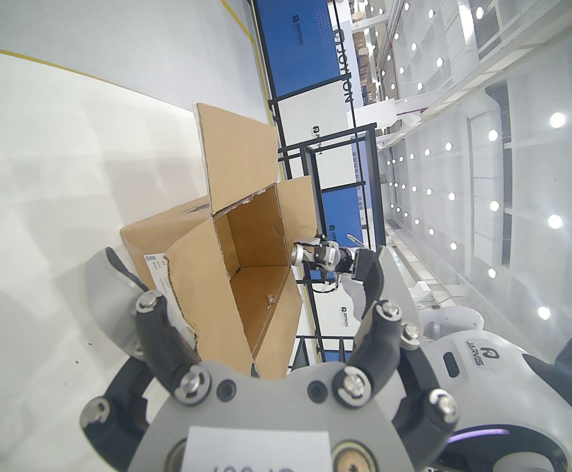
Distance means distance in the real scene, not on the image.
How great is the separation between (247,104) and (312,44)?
1.368m

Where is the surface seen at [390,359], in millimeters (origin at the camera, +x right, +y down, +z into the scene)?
(39, 40, 69)

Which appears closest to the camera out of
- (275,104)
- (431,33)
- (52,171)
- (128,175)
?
(52,171)

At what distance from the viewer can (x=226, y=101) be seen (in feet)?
6.319

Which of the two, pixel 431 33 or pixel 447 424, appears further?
pixel 431 33

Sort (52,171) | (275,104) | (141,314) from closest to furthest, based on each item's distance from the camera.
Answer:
(141,314) → (52,171) → (275,104)

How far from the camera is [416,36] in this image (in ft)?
12.918

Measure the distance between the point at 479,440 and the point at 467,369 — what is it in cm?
12.4

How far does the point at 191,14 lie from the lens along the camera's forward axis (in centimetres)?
151.3

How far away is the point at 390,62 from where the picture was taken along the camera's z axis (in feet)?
15.518

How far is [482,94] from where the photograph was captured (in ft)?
10.990

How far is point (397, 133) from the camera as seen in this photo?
195.69 inches

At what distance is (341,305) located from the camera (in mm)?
3434

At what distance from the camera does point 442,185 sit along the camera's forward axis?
477.6 centimetres

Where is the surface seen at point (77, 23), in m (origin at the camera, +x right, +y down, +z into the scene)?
(-0.845, -0.935, 0.785)

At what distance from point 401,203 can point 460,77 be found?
3.216 m

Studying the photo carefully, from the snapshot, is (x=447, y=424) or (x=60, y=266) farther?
(x=60, y=266)

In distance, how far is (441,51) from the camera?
11.583ft

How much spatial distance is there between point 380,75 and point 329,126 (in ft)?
11.349

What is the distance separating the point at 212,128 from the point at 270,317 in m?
0.326

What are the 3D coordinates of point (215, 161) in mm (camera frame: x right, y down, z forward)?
(-67, -90, 243)

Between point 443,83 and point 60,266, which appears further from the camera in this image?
point 443,83

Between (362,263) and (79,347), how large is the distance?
0.476 metres
